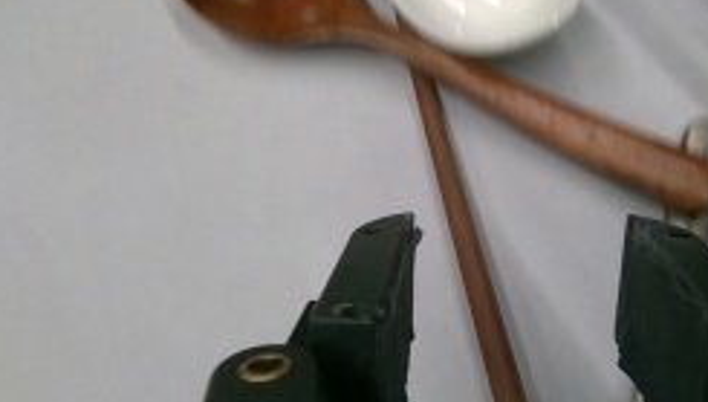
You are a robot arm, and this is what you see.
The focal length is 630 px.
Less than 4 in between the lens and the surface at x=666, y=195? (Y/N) N
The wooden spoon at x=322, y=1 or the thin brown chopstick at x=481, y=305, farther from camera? The wooden spoon
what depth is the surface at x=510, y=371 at 5.7 in
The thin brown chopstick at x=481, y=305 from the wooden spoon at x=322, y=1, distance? 4.1 in
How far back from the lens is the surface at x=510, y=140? 6.8 in
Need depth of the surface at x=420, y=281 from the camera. 6.3 in
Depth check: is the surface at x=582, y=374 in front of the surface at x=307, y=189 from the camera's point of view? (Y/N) Y
